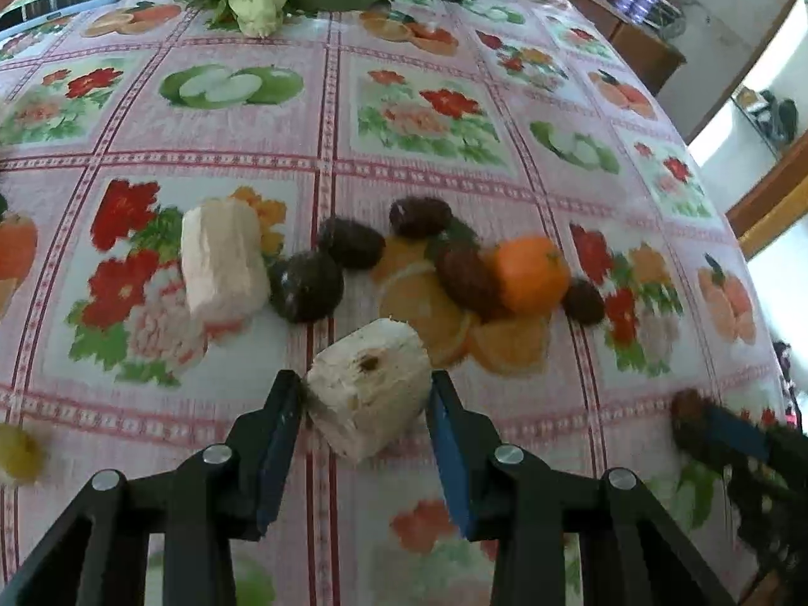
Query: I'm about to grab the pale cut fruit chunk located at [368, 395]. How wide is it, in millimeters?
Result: 42
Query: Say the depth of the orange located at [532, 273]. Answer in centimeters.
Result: 14
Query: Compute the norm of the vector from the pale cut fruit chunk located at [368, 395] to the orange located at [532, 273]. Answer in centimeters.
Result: 8
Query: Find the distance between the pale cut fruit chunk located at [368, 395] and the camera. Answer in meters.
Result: 0.10
